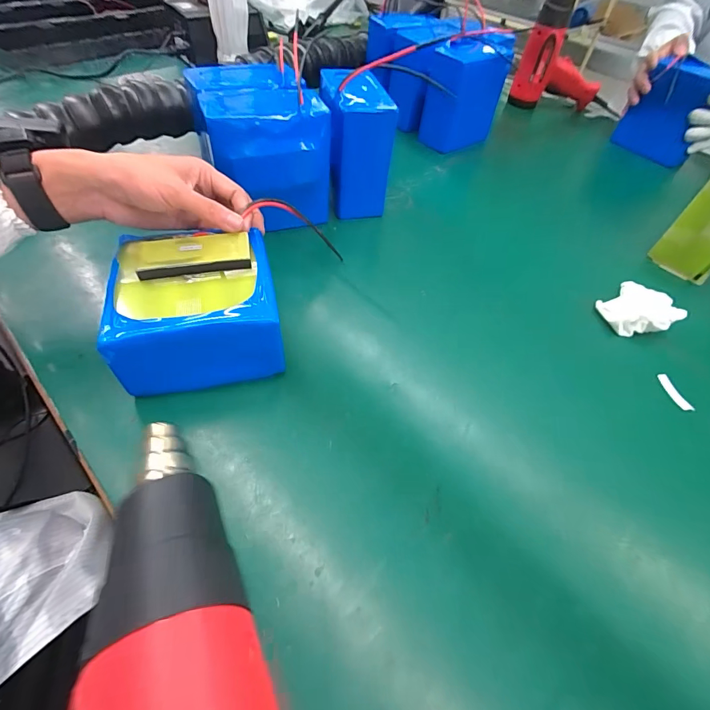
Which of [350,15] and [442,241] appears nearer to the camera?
[442,241]

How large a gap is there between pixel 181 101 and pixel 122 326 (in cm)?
45.8

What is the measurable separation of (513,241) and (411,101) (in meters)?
0.356

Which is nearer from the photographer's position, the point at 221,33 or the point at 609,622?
the point at 609,622

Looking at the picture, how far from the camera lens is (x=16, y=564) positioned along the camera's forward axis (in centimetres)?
33.8

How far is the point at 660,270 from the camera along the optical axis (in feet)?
1.773

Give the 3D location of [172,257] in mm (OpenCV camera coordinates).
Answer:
(-163, -87, 334)

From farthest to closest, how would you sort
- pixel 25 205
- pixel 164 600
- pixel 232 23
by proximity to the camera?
pixel 232 23
pixel 25 205
pixel 164 600

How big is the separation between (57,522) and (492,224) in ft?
2.186

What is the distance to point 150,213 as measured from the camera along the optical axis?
1.178 feet

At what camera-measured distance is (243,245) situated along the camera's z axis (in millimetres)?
356

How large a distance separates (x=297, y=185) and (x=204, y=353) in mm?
266

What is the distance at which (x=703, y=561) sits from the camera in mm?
424

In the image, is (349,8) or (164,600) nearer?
(164,600)

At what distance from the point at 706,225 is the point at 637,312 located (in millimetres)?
180

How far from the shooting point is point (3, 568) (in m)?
0.333

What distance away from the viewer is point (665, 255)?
53.7cm

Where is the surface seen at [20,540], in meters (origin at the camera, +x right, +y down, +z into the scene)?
(-0.320, 0.178, 0.357)

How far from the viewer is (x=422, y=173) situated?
0.655 metres

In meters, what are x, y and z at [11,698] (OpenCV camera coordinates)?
(-0.252, 0.252, 0.274)

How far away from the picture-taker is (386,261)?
522mm

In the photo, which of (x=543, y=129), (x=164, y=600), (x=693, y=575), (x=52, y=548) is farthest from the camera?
(x=543, y=129)

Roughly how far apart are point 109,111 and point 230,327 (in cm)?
45.6
